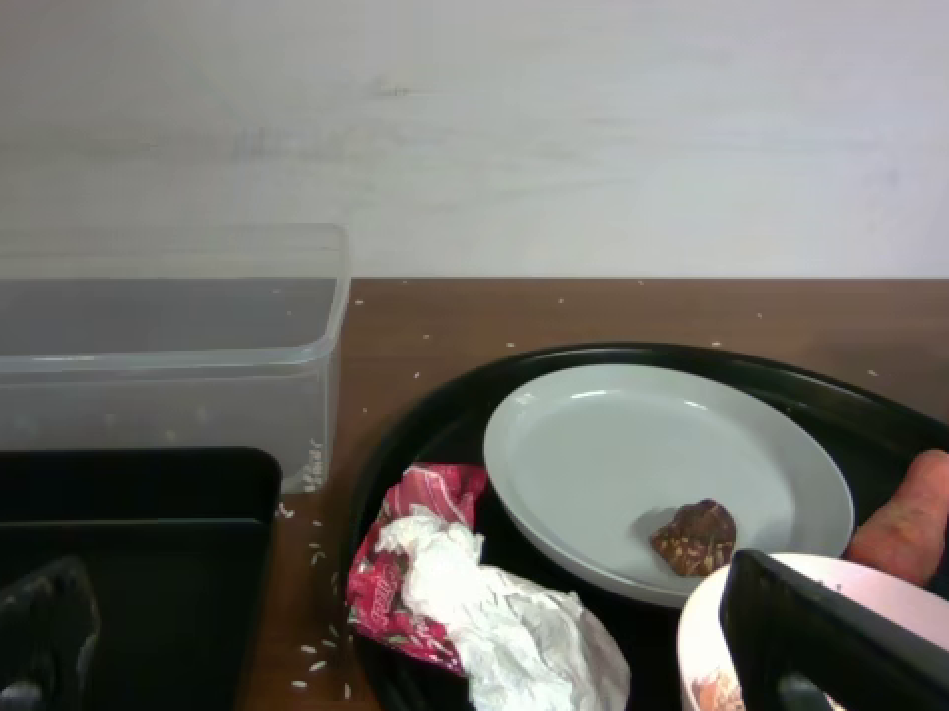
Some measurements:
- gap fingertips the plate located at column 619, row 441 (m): 0.322
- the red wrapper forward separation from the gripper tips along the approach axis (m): 0.196
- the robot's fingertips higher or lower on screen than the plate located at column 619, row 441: lower
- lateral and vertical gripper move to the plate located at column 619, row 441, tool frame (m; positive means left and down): [-0.124, 0.144]
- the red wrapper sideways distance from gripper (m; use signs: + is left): -0.012
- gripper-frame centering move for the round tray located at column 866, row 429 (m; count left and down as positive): [-0.280, 0.141]
